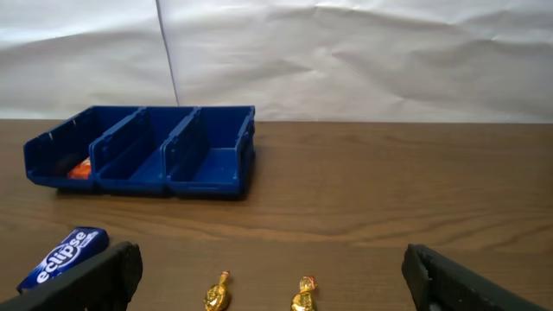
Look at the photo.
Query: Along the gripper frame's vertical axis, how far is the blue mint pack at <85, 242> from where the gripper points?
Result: down: 5.7 in
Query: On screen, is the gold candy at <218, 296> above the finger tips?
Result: no
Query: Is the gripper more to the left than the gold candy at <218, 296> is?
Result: no
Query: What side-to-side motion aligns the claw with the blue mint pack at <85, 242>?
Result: left: 8.0 in
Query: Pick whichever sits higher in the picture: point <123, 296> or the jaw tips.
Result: the jaw tips
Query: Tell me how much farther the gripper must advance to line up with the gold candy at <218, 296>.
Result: 3.6 in
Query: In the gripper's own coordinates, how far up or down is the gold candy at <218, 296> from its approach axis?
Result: down: 6.3 in
